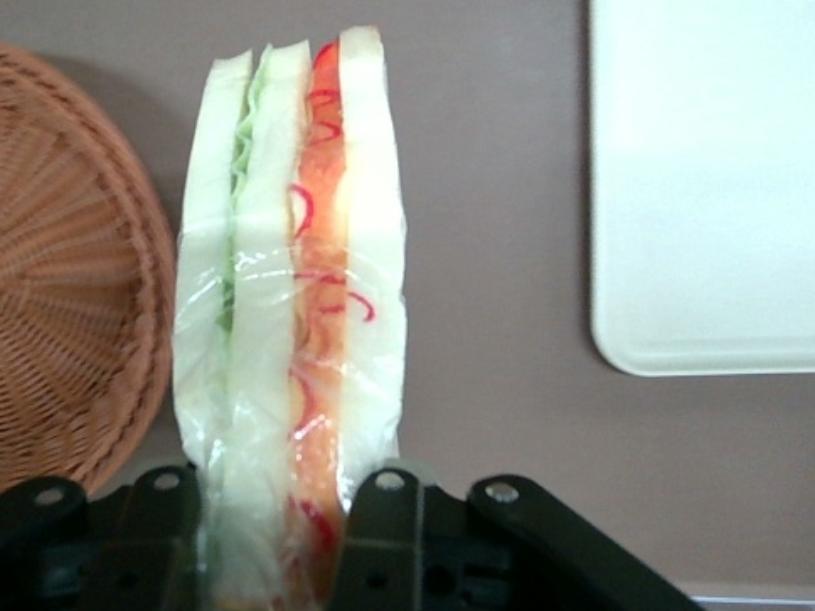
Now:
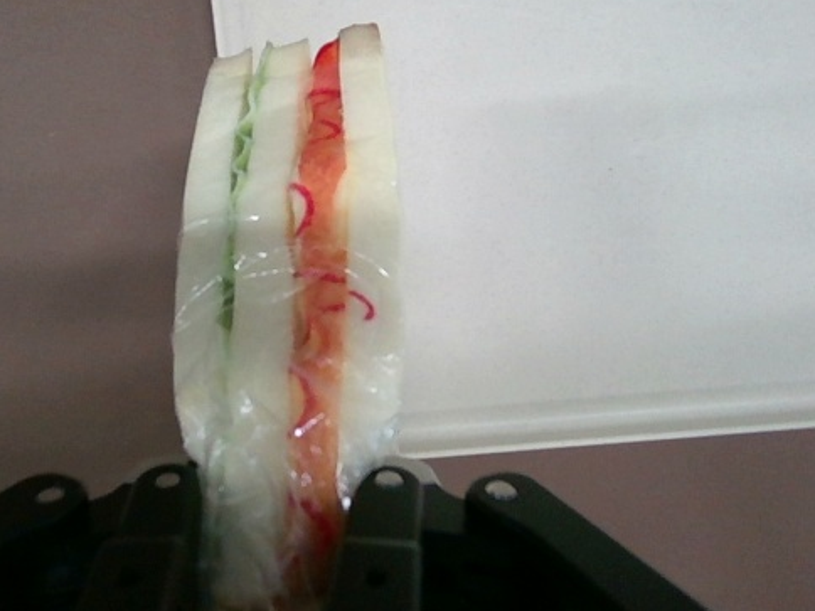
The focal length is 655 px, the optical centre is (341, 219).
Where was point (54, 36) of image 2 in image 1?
[451, 15]
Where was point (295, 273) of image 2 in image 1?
moved
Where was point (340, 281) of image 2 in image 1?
moved
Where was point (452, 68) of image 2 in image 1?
[774, 60]
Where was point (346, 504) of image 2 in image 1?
moved
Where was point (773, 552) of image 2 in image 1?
out of view
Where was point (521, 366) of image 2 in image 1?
[807, 305]
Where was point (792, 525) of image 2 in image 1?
out of view
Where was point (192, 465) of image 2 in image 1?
on the gripper
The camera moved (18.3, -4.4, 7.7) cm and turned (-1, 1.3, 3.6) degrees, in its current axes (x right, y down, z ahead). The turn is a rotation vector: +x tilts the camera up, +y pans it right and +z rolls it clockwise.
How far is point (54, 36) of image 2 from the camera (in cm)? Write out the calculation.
Same point in image 1: (451, 15)
Lens distortion: small
Without the rotation = (451, 15) rotated by (1, -1.3, -3.6) degrees = (423, -3)
Shift in x = 423 - 54 = 369 px
Pixels from centre = 423 - 341 = 82 px
Depth = (focal length * move right - pixels from centre * move ahead) / shift = (655 * 18.3 - 82 * 7.7) / 369 = (11986.5 - 631.4) / 369 = 11355.1 / 369 = 30.8 cm
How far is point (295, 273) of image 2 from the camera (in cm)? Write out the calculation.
Same point in image 1: it moved, so can't triangulate
Depth by eye: about 14.1 cm
